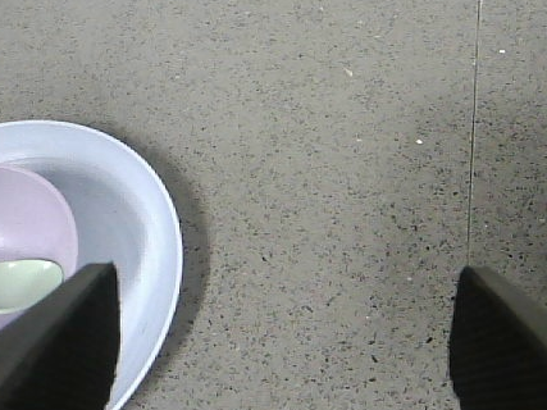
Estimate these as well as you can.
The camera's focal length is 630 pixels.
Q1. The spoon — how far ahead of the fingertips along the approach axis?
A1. Around 8.8 inches.

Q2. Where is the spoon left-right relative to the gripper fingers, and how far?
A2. Left 6.5 inches.

